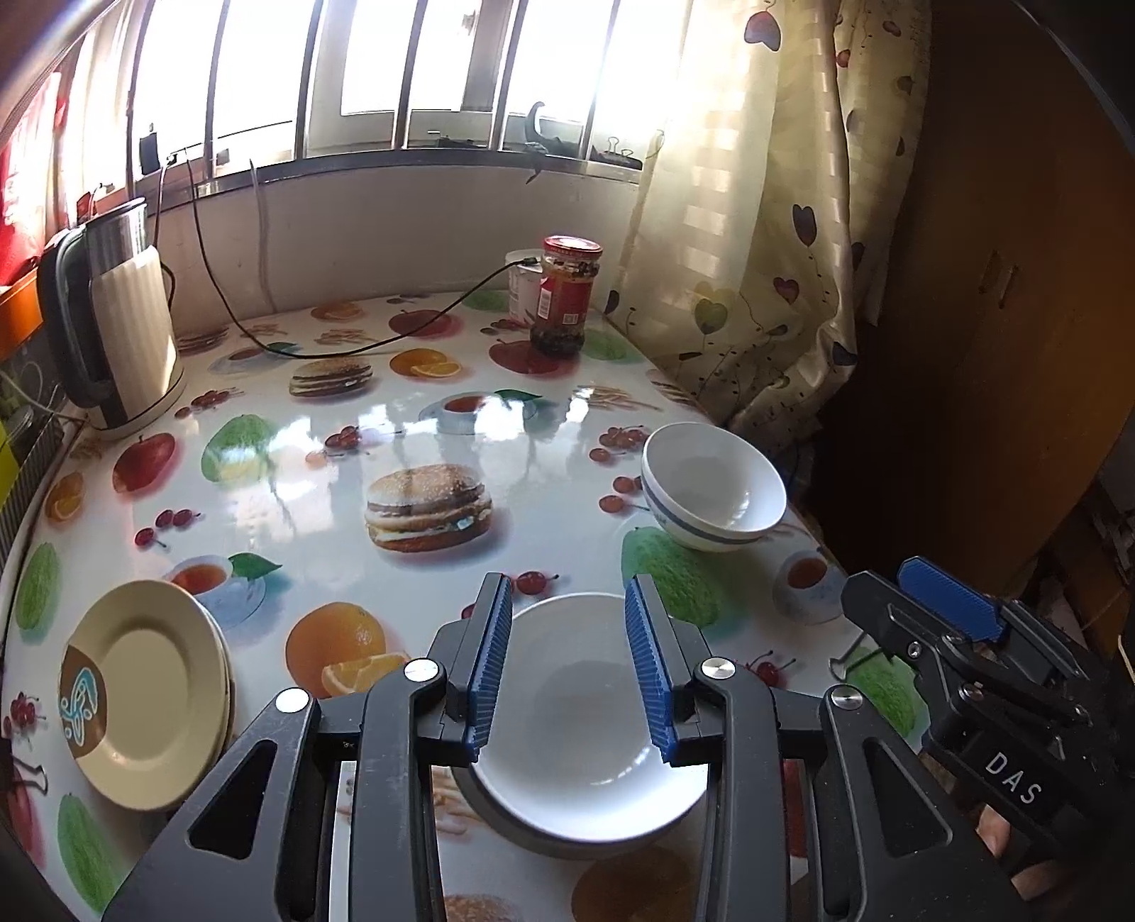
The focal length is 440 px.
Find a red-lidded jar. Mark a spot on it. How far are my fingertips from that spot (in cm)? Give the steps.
Where the fingertips would meet: pixel (563, 589), depth ≈ 13.1 cm
Red-lidded jar: pixel (568, 295), depth ≈ 45.2 cm
Forward = object depth - fingertip depth = 45.2 - 13.1 = 32.1 cm
Right of the fingertips ≈ 0.5 cm
Down from the fingertips ≈ -23.3 cm
Straight-line distance = √(forward² + right² + down²) = √(32.1² + 0.5² + (-23.3)²) = 39.7 cm
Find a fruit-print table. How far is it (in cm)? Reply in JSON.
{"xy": [426, 433], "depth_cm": 36.8}
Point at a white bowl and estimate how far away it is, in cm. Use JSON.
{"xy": [582, 717], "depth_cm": 17.6}
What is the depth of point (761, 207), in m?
0.555
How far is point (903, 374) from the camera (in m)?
0.725
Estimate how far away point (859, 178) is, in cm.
56.5
